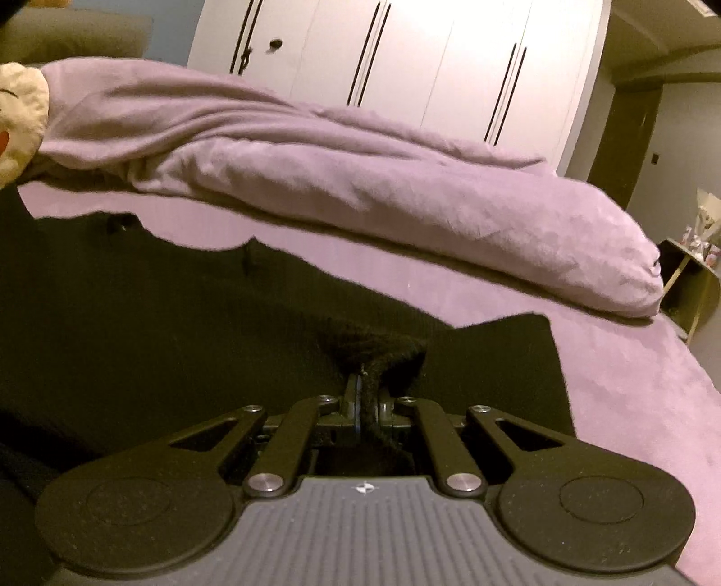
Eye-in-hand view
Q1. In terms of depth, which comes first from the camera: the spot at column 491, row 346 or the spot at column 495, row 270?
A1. the spot at column 491, row 346

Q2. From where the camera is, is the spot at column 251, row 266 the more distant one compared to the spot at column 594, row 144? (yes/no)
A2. no

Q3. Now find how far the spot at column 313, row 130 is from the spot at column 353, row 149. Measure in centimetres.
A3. 6.6 centimetres

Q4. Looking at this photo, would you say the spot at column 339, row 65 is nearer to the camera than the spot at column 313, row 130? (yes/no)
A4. no

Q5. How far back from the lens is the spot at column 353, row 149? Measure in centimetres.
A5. 45.8 centimetres

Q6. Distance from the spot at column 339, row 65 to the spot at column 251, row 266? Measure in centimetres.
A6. 184.9 centimetres

